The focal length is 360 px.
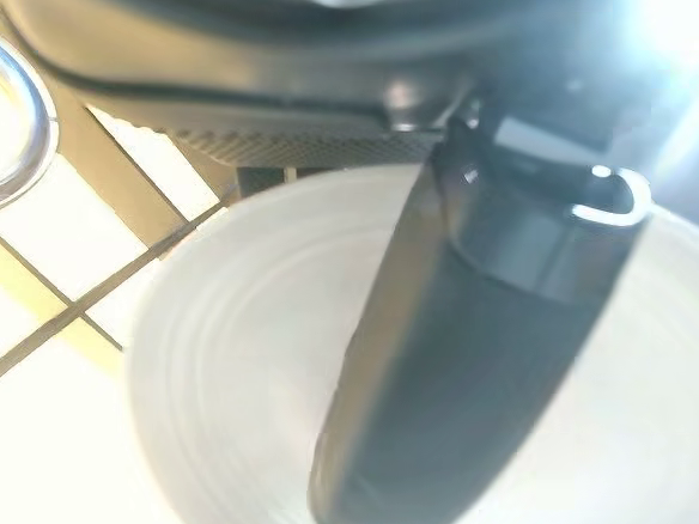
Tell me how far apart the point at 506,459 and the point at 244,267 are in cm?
7.2

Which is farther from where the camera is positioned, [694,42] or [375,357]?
[694,42]

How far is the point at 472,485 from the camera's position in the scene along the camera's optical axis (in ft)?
0.236

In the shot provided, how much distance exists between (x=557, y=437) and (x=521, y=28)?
0.397 ft

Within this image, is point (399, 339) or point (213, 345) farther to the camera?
point (213, 345)

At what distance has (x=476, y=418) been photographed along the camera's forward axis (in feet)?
0.222

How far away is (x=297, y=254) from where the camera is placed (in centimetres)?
9.5

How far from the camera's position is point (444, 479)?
72 mm

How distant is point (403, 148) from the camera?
71 mm

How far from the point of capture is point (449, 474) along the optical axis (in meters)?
0.072

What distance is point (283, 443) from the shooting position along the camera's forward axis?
11.6cm

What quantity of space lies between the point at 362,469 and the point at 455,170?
5.6 cm

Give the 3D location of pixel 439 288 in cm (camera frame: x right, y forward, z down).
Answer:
(1.4, 5.6, 0.4)

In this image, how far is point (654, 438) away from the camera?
0.409 ft

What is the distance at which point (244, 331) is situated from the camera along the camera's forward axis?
0.103m

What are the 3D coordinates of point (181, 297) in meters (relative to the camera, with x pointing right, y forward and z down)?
(-0.040, 0.088, 0.009)

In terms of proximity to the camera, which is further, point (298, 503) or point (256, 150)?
point (298, 503)

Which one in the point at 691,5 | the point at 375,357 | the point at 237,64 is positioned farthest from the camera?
the point at 691,5

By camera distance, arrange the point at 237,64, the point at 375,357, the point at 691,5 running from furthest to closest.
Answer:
the point at 691,5 → the point at 375,357 → the point at 237,64

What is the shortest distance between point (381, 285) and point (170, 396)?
6.9 centimetres

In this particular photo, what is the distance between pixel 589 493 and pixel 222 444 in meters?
0.119

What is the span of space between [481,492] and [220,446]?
72mm

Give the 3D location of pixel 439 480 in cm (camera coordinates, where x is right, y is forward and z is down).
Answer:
(1.8, 7.2, 4.5)
